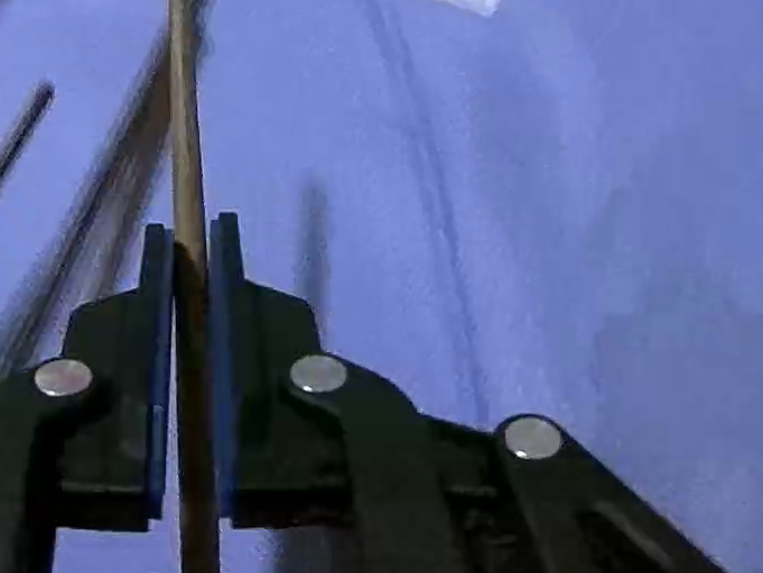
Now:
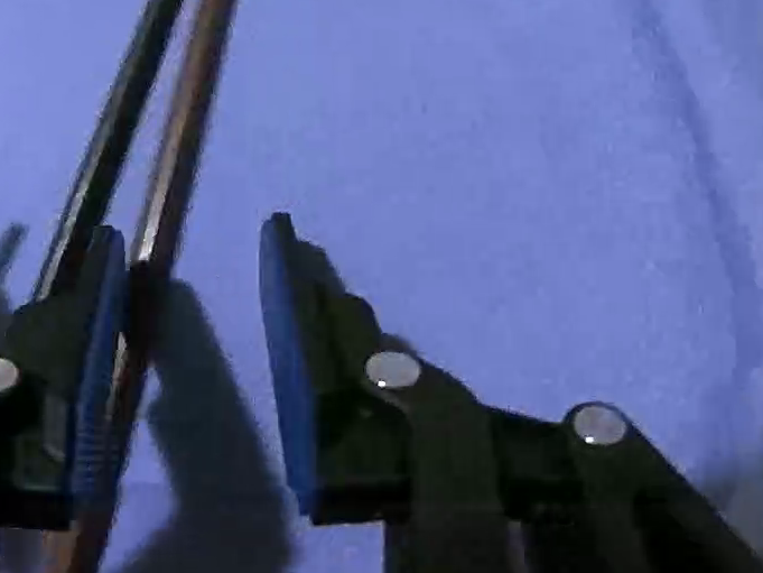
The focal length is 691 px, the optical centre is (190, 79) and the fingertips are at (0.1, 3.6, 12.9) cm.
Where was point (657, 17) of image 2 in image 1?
[472, 328]
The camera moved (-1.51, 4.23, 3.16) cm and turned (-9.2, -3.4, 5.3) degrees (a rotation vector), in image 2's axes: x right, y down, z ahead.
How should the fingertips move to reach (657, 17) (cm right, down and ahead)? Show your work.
In image 1: (472, 328)
Lens distortion: too large to triangulate
Depth ≈ 11.8 cm
Right of the camera ≈ 9.6 cm
Down from the camera ≈ -1.3 cm
Offset = (right, down, depth) − fingertips = (9.6, -1.3, 11.8) − (0.1, 3.6, 12.9) = (9.5, -4.9, -1.1) cm
Between the fingers? no
